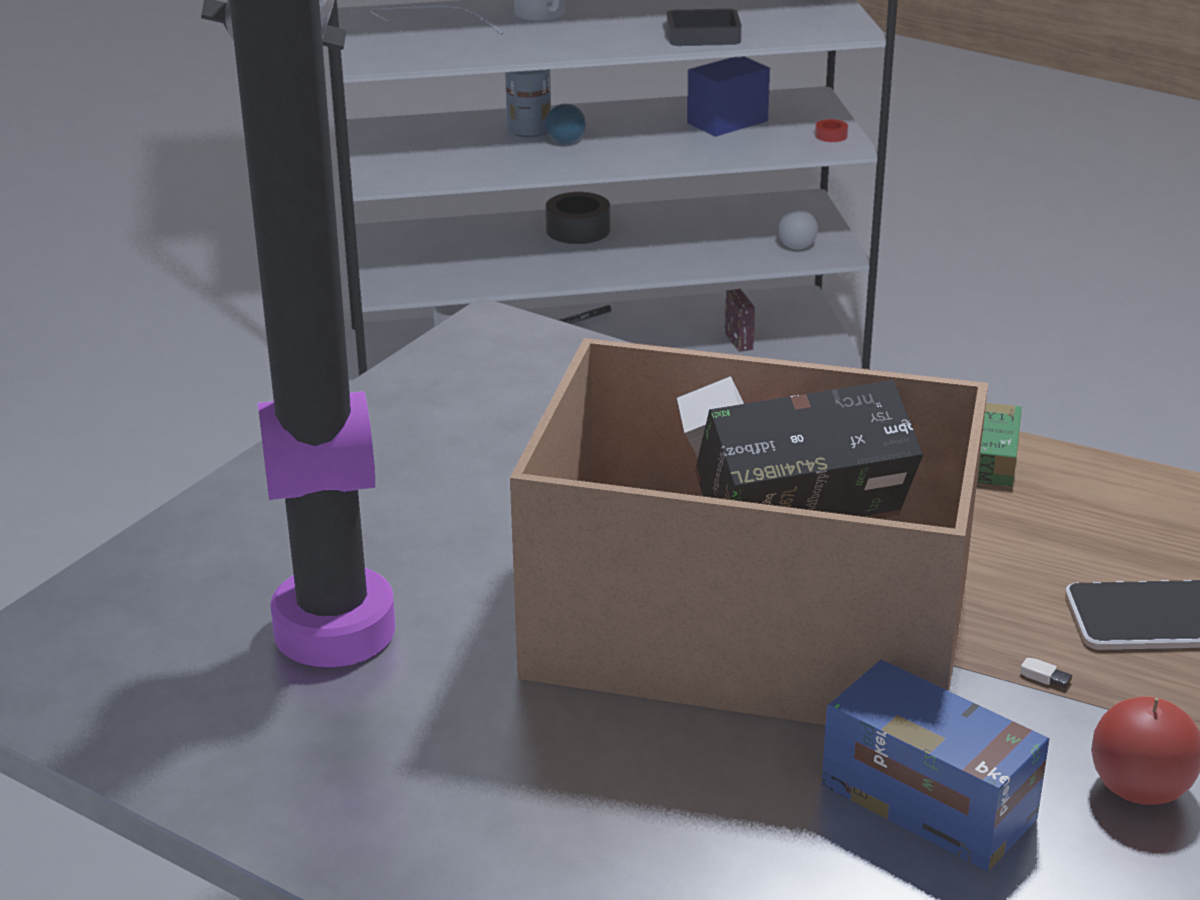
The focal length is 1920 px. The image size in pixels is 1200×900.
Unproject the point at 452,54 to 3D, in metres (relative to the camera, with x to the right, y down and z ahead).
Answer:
(-0.228, -0.612, 2.976)

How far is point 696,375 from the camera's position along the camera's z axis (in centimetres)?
143.1

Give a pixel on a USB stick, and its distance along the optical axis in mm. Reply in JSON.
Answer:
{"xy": [1045, 673], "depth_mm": 1357}

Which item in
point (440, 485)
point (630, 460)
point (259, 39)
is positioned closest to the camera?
point (259, 39)

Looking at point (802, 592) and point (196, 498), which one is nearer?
point (802, 592)

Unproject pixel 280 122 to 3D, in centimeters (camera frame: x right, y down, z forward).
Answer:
(-18.9, -19.4, 113.9)

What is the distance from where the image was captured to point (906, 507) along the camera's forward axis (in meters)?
1.446

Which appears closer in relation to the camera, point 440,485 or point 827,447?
point 827,447

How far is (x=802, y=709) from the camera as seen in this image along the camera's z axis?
132.2 centimetres

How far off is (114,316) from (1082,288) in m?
1.791

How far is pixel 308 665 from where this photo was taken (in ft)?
4.550

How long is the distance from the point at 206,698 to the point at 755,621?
15.41 inches

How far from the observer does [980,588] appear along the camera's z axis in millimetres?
1459

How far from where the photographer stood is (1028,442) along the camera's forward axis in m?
1.638

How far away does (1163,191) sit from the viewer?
3.956 m

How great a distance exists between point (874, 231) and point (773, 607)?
6.504 feet

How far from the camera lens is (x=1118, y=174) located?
4.031m

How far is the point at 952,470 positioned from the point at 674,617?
25.7cm
